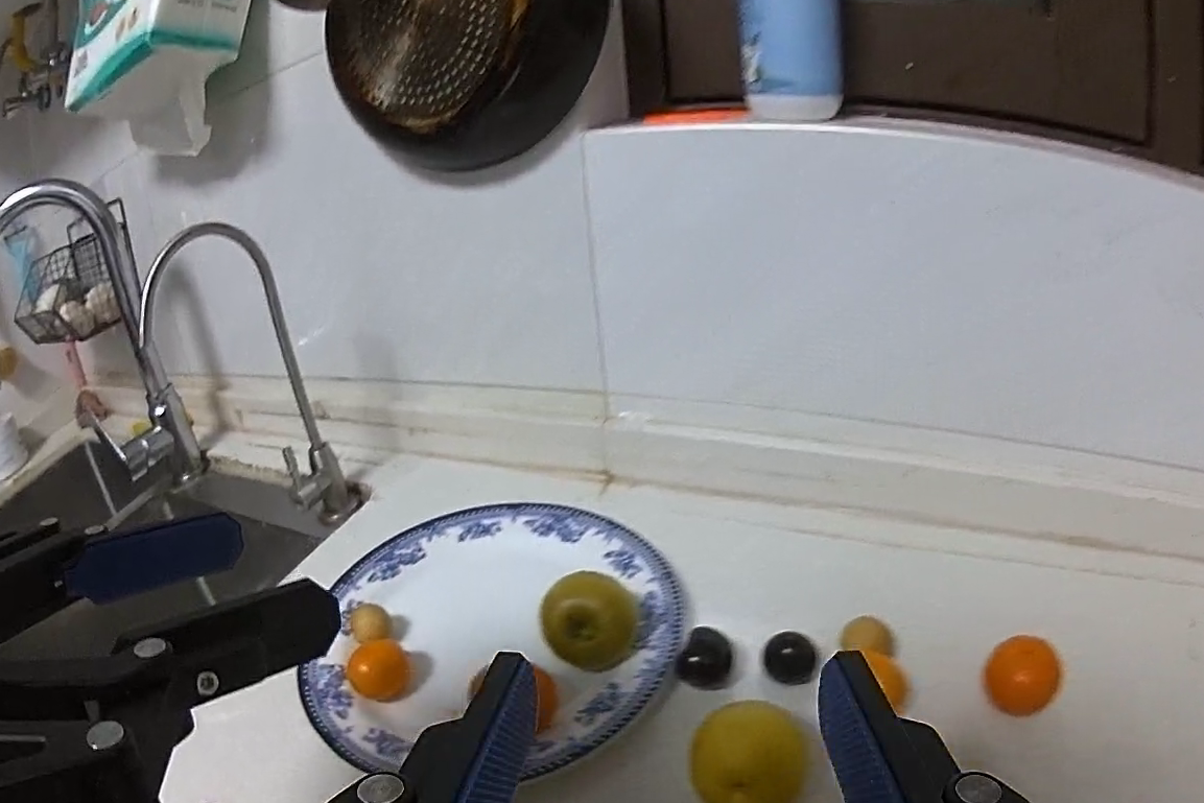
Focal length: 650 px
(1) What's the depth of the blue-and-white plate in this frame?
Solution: It's roughly 41.5 cm from the lens.
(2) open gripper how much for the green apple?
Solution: About 4.8 cm, judging by the image.
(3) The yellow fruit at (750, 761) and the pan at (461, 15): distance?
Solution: It's about 41.9 cm.
